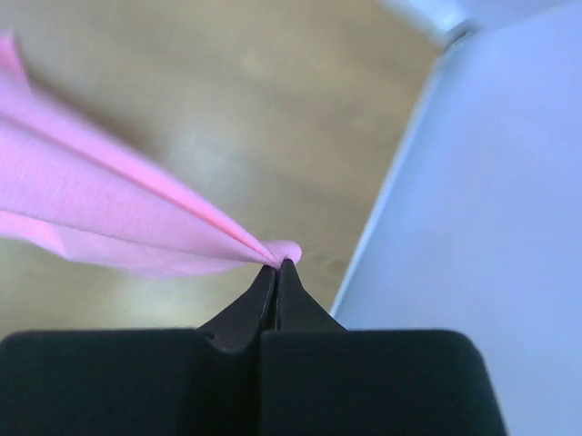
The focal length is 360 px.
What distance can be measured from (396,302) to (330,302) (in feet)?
0.25

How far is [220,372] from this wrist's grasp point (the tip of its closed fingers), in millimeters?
103

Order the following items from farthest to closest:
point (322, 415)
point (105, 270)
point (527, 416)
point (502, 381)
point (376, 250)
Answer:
point (376, 250) → point (105, 270) → point (502, 381) → point (527, 416) → point (322, 415)

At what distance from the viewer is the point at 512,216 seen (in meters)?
0.33

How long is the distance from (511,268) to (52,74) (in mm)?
420

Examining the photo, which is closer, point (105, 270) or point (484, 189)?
point (105, 270)

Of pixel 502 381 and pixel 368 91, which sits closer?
pixel 502 381

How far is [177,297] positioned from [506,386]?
303 millimetres

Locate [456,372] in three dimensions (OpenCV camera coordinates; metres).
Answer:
(0.015, 0.013, 0.031)

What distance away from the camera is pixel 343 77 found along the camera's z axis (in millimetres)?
375

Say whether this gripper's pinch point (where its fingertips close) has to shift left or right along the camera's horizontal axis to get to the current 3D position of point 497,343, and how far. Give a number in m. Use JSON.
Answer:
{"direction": "right", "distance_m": 0.182}

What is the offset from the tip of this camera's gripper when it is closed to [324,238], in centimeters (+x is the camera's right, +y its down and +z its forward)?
(4.0, 0.1, 25.6)

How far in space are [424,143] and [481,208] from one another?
0.13 meters

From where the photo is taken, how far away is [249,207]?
1.203ft

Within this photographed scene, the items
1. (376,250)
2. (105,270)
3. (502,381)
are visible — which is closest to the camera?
(502,381)

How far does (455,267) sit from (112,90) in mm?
364

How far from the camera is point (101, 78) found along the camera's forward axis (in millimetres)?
297

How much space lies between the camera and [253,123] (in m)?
0.35

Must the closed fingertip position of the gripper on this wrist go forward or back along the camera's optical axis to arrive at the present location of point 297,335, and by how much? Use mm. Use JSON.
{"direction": "back", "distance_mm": 115}

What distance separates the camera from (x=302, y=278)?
40.5cm

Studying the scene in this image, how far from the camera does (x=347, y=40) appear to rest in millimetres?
368

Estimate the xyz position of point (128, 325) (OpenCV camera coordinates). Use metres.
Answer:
(-0.159, 0.102, 0.346)

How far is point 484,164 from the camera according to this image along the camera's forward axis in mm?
376

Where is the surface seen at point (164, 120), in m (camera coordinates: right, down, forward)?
(-0.115, -0.090, 0.321)

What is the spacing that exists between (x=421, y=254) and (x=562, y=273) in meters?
0.15

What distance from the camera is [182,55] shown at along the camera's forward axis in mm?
316

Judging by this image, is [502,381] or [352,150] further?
[352,150]
